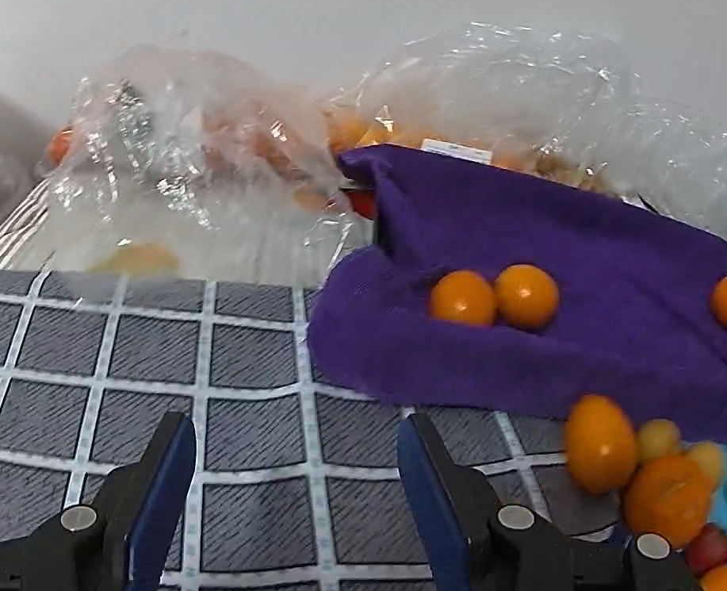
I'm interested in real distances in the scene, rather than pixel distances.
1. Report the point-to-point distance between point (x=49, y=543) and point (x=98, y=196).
227 millimetres
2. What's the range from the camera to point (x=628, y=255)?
351 millimetres
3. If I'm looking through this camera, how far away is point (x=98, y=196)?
241 millimetres
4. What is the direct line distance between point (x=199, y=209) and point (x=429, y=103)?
226 millimetres
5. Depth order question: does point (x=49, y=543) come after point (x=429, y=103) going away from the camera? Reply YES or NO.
NO
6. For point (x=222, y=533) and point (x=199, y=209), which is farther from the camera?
point (x=199, y=209)
